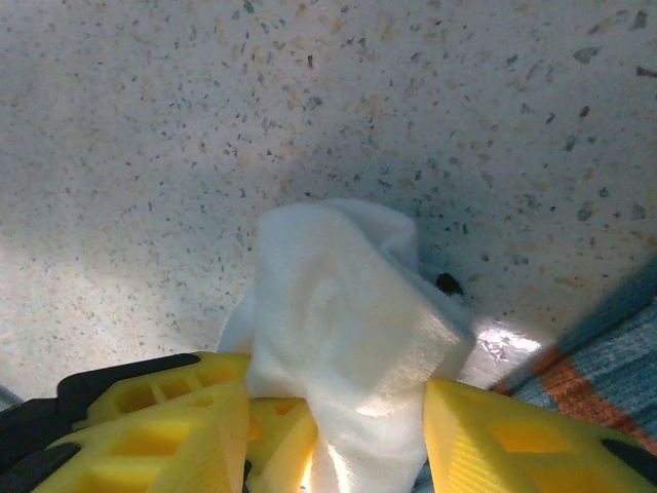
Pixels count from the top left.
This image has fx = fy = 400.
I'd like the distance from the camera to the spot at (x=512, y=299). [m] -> 0.107 m.
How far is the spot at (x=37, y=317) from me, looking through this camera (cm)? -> 29.0 cm.
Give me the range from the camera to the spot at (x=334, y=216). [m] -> 0.095 m.
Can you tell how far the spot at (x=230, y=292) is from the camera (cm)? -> 16.7 cm.
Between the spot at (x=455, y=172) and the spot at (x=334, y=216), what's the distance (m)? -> 0.037 m.
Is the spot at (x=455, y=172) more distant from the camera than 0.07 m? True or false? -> True.
